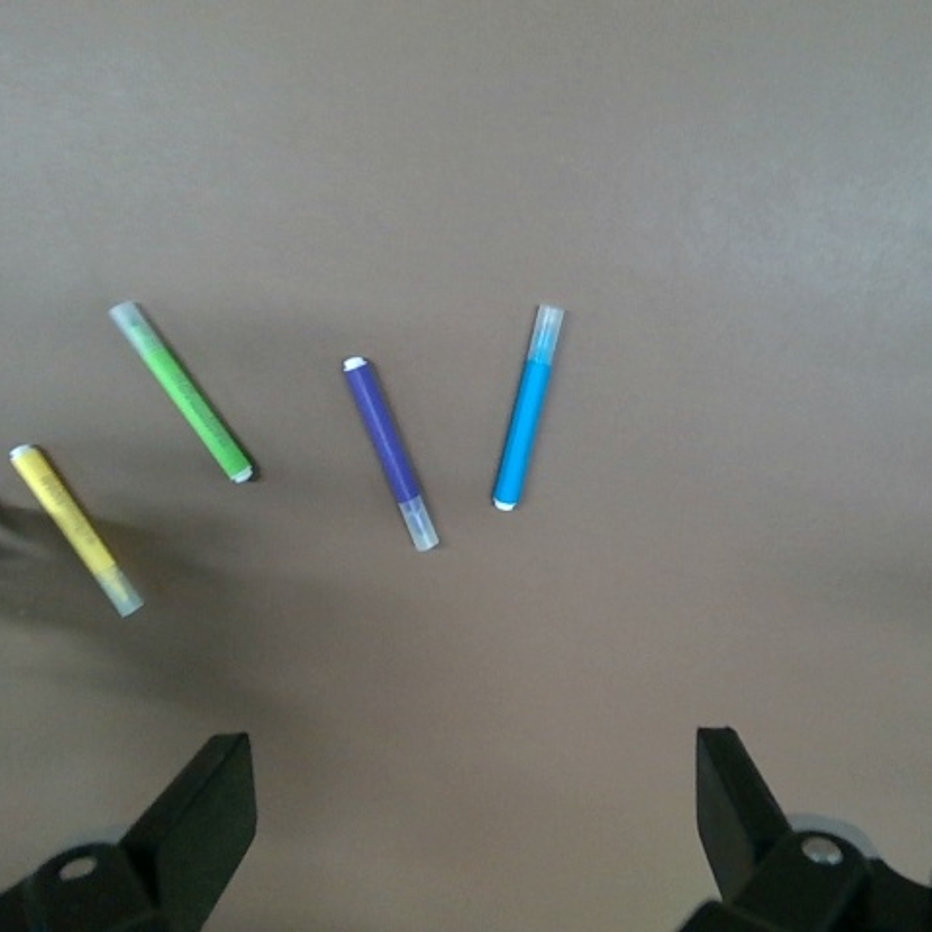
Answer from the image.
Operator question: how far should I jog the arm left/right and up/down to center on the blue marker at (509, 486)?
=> 0.00 meters right, then 0.01 meters up
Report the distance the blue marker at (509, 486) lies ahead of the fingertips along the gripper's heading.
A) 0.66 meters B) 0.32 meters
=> B
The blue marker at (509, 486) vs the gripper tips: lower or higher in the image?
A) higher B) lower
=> A
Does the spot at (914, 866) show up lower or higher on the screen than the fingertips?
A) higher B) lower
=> B
